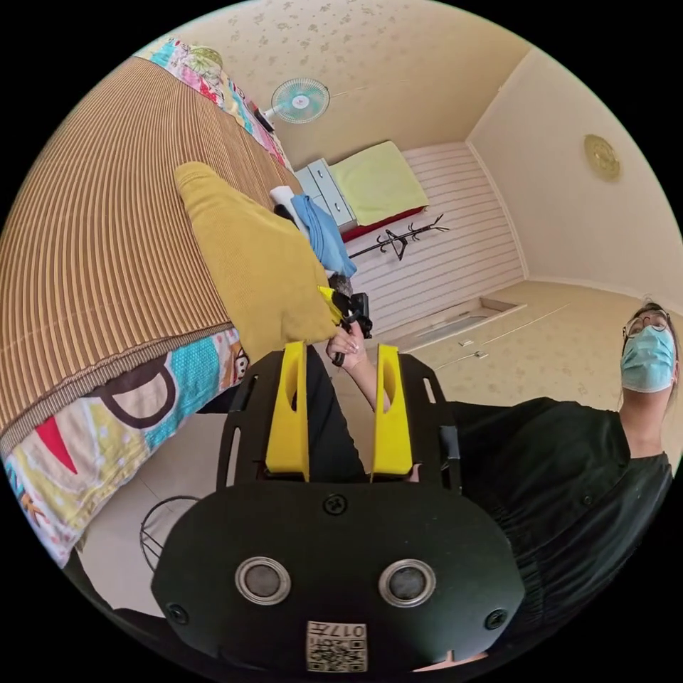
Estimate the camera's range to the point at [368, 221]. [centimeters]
235.7
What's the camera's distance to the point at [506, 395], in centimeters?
88.0
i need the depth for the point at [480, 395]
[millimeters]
1000
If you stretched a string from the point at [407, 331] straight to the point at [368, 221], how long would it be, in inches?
68.3
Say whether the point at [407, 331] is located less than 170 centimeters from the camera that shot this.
no
